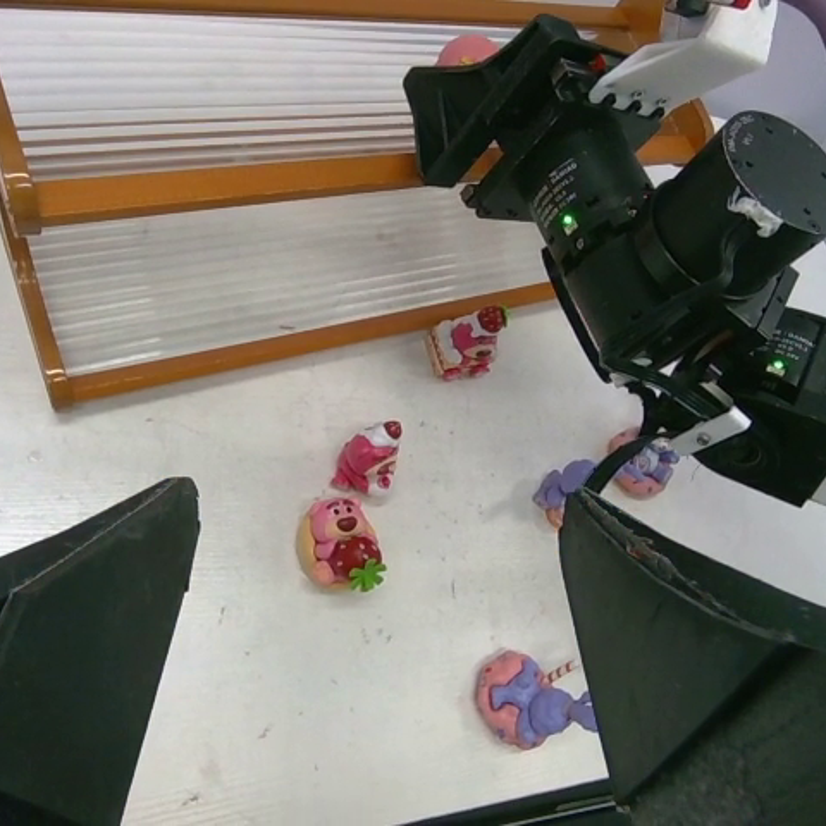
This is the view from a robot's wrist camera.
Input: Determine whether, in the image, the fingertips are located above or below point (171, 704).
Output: Above
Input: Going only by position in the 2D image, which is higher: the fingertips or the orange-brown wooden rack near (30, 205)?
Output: The orange-brown wooden rack near (30, 205)
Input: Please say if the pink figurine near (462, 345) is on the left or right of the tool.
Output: right
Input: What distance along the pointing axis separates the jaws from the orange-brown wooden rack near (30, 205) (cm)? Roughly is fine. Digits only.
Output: 18
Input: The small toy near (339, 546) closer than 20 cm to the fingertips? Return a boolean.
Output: False
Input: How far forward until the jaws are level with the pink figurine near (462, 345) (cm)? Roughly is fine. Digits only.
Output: 30
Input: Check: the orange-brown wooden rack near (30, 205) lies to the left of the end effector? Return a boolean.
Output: True
